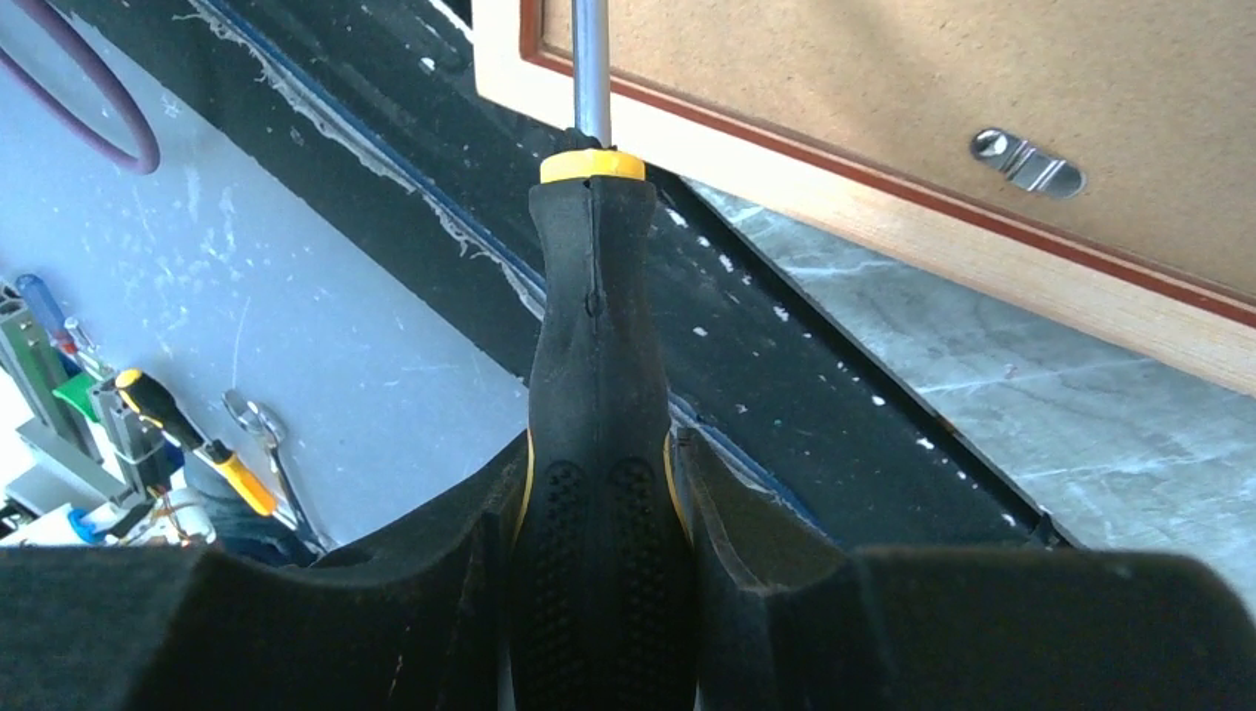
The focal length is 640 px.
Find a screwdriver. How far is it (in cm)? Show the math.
Pixel: (145, 396)
Opposite edges: (119, 374), (276, 503)
Apparent size = √((276 - 119)² + (503 - 374)²) = 203 px
True size ≈ 15.1 cm
Depth = focal length · true size / apparent size = 640 · 15.1 / 203 = 47.6 cm
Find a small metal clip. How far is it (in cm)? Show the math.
Pixel: (1044, 174)
Opposite edges: (974, 139), (1078, 192)
Apparent size = √((1078 - 974)² + (192 - 139)²) = 117 px
True size ≈ 2.5 cm
Depth = focal length · true size / apparent size = 640 · 2.5 / 117 = 13.7 cm
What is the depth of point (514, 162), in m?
0.20
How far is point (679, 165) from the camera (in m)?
0.17
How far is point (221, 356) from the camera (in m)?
0.41
